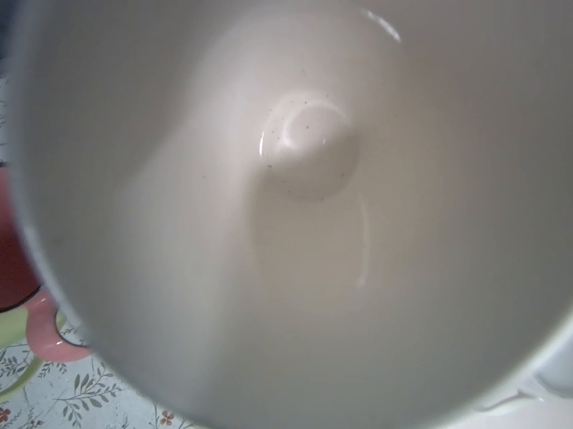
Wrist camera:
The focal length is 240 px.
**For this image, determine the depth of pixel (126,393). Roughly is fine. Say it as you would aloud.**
twenty-six centimetres

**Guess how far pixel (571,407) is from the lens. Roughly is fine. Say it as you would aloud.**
twenty-three centimetres

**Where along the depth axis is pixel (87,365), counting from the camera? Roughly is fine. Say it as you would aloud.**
twenty-six centimetres

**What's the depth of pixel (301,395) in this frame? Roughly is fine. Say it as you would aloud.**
six centimetres

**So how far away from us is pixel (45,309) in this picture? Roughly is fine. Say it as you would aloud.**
sixteen centimetres

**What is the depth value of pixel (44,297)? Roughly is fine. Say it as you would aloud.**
sixteen centimetres

